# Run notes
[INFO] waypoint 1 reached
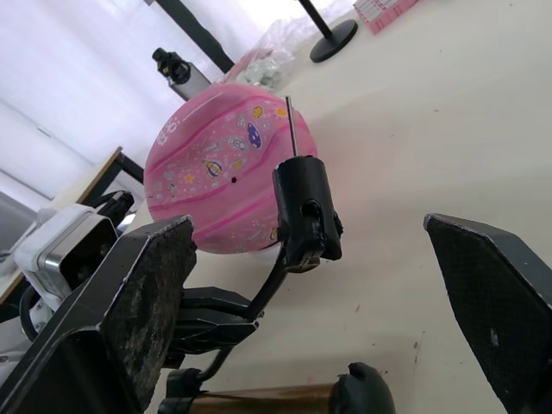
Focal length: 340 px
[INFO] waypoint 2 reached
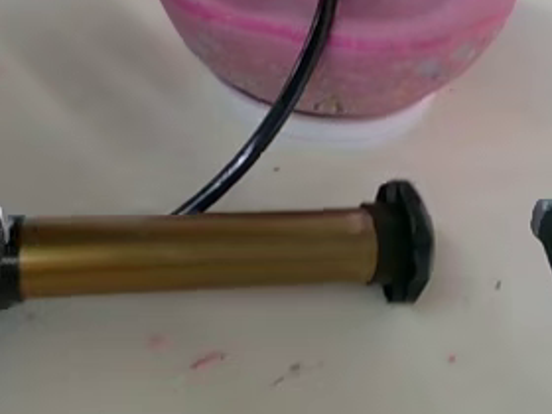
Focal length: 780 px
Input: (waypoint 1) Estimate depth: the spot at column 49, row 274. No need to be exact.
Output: About 0.18 meters
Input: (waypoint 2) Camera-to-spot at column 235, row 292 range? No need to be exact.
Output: About 0.30 meters
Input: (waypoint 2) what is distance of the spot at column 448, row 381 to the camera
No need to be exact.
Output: About 0.28 meters
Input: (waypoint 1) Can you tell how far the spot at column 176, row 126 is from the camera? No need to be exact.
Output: About 0.33 meters
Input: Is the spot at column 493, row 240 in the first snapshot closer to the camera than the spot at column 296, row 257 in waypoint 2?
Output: Yes
